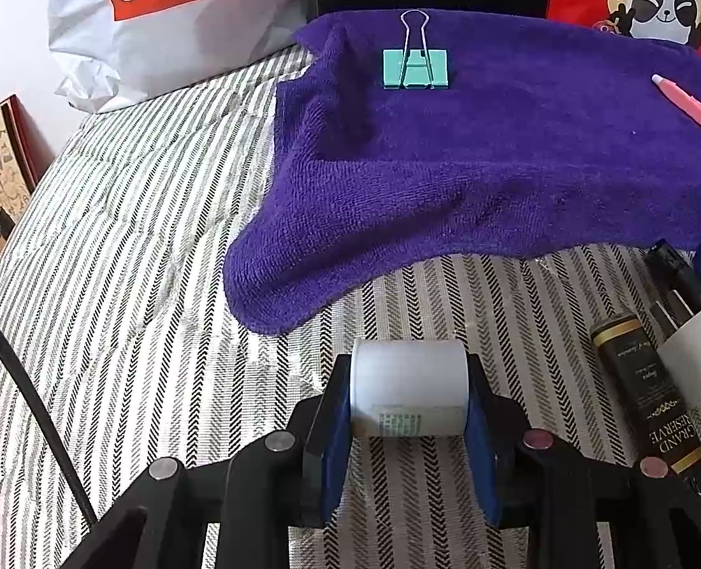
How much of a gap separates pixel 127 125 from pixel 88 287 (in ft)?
0.517

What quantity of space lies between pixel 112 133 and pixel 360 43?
20.1cm

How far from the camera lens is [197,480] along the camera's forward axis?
0.077 metres

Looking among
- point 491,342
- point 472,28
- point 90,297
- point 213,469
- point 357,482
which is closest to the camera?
point 213,469

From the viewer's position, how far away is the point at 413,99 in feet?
0.704

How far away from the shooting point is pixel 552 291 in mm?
137

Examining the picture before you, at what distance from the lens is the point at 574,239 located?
140mm

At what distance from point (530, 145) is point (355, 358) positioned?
0.504 ft

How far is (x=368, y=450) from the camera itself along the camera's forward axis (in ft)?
0.373

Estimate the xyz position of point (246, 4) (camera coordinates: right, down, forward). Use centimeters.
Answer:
(-8.5, -20.4, 22.9)

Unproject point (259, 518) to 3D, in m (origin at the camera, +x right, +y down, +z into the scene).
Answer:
(-0.018, 0.042, 0.061)

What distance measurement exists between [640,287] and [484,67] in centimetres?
19.5

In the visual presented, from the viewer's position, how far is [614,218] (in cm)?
13.1

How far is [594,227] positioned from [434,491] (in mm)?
118

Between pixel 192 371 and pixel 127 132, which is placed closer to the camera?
pixel 192 371

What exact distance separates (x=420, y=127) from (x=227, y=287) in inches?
5.20

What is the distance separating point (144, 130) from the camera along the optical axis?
24.2cm

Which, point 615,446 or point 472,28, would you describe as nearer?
point 615,446

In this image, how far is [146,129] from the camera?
24.3 cm

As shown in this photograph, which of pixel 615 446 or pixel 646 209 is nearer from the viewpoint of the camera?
pixel 615 446

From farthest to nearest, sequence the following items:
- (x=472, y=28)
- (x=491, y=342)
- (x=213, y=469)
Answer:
(x=472, y=28) → (x=491, y=342) → (x=213, y=469)

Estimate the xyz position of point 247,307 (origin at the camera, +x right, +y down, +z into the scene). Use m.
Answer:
(-0.037, 0.008, 0.137)

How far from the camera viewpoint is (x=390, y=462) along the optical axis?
0.111 m
